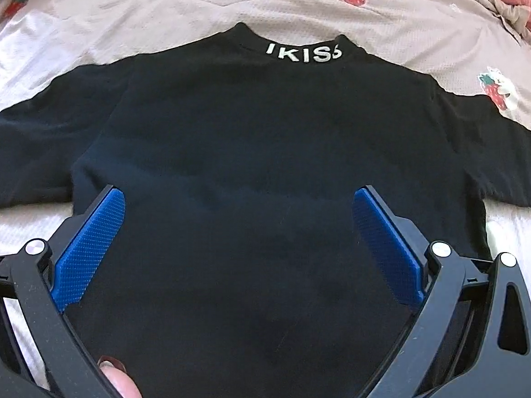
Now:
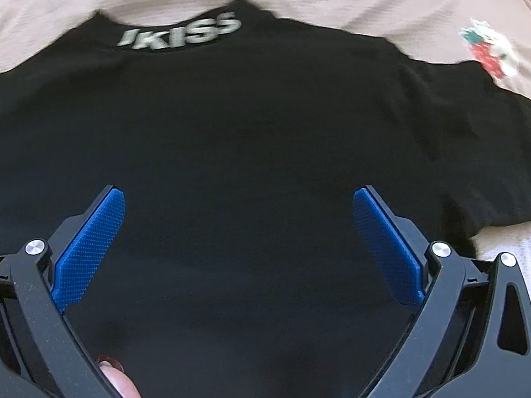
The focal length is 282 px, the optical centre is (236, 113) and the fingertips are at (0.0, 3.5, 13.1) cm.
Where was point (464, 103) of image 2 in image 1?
[477, 123]
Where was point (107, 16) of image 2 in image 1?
[250, 29]
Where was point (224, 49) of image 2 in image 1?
[334, 68]
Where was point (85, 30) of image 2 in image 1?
[233, 36]
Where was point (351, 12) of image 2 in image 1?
[407, 54]
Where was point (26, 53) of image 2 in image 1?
[164, 42]
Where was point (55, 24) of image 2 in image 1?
[192, 25]
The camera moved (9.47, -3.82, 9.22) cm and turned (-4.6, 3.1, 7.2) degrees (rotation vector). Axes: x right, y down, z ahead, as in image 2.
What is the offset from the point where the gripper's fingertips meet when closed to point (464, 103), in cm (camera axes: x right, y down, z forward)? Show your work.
Match in image 1: (477, 123)
Lens distortion: too large to triangulate
Depth by eye ≈ 17.4 cm
Right of the camera ≈ 18.6 cm
Down from the camera ≈ -0.8 cm
Offset = (right, down, depth) - fingertips = (18.6, -0.8, 17.4) - (0.0, 3.5, 13.1) = (18.6, -4.3, 4.3) cm
Between the fingers? no
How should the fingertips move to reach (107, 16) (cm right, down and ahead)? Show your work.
Match in image 1: (250, 29)
Lens distortion: too large to triangulate
Depth by eye ≈ 21.4 cm
Right of the camera ≈ -11.1 cm
Down from the camera ≈ -8.3 cm
Offset = (right, down, depth) - fingertips = (-11.1, -8.3, 21.4) - (0.0, 3.5, 13.1) = (-11.1, -11.8, 8.3) cm
Between the fingers? no
